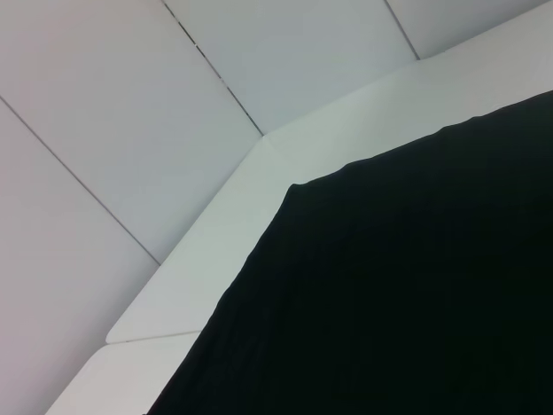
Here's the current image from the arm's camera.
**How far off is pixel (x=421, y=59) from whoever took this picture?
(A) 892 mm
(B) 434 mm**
A

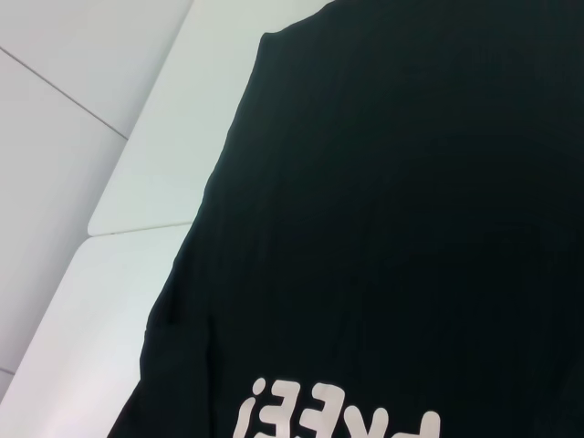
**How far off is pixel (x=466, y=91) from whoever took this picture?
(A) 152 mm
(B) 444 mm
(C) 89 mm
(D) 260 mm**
B

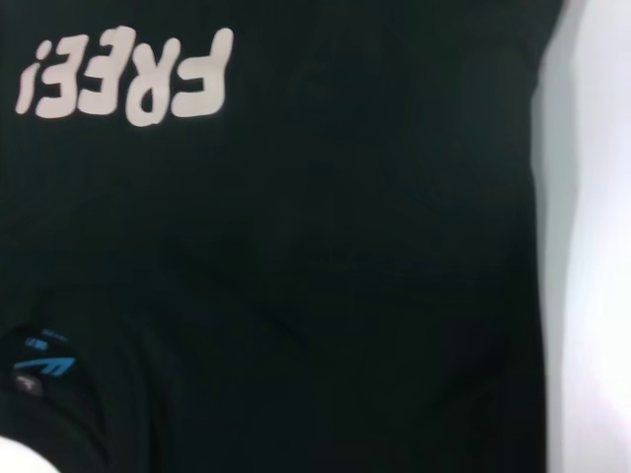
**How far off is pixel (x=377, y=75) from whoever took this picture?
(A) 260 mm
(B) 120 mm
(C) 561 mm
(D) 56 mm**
A

